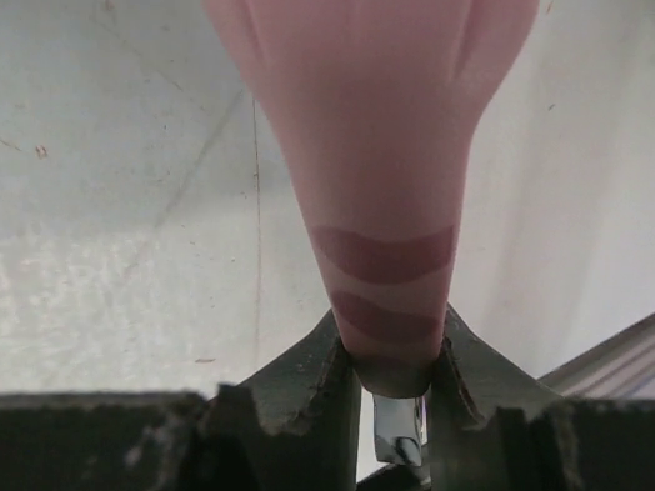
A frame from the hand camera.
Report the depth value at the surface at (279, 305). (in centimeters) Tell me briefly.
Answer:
Maybe 19.7 centimeters.
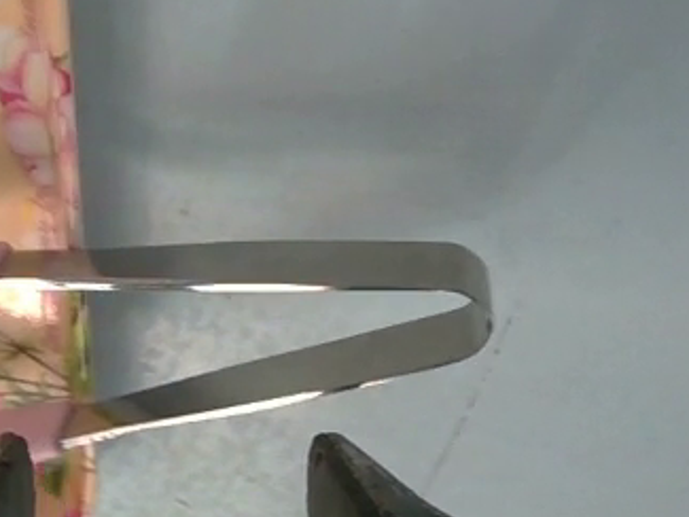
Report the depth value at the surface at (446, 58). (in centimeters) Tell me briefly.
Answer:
Maybe 16.0 centimeters.
